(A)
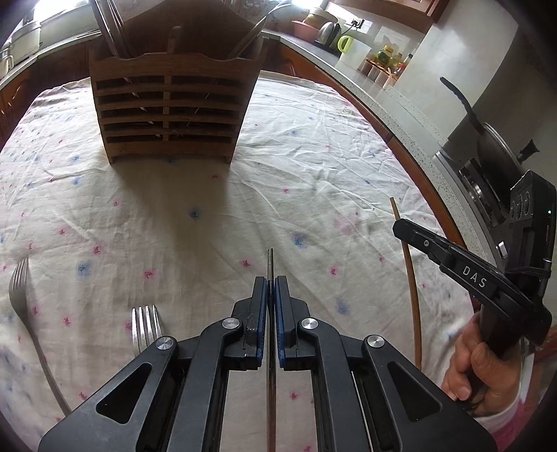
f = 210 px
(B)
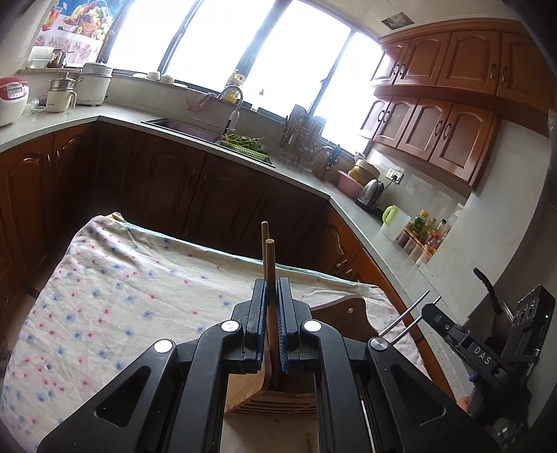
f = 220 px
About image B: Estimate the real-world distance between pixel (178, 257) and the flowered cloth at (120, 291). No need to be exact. 14 centimetres
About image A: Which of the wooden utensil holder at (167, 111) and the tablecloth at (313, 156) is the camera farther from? The tablecloth
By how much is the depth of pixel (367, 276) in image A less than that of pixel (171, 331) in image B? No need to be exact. 4 centimetres
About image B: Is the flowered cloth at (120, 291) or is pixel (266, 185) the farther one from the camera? Pixel (266, 185)
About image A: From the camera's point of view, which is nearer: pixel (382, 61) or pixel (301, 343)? Pixel (301, 343)
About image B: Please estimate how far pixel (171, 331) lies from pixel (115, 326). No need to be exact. 8 centimetres
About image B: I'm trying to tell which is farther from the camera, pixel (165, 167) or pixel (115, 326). Pixel (165, 167)
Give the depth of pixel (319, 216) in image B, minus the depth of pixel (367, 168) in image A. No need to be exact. 95 centimetres
